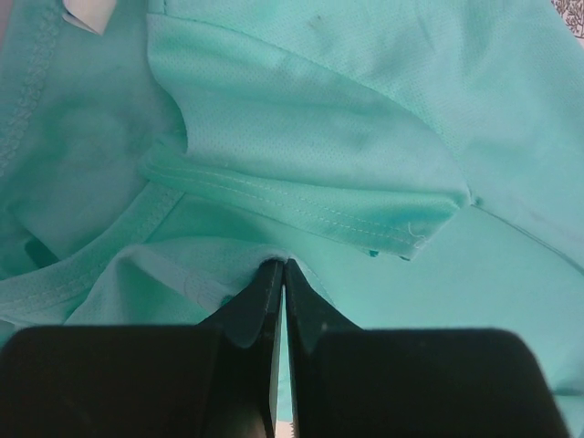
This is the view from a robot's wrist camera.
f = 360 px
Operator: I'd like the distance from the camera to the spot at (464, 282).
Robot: 0.253m
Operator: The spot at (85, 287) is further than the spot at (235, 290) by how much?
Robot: 0.023m
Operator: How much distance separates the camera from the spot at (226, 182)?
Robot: 0.154m
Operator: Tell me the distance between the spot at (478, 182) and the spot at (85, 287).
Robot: 0.222m
